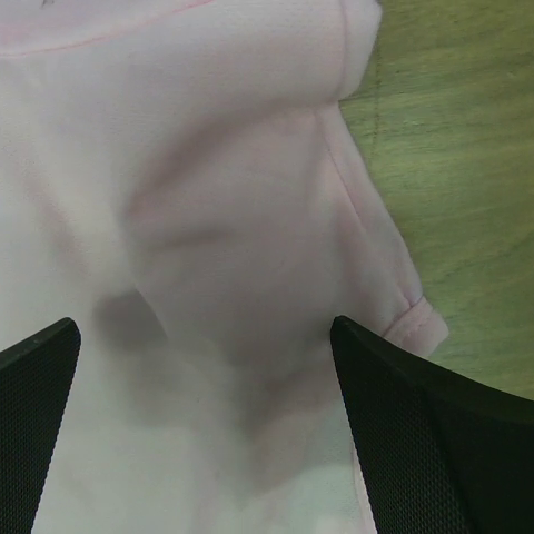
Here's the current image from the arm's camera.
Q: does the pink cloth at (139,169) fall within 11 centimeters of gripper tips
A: yep
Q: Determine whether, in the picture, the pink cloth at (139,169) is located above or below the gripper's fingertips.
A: above
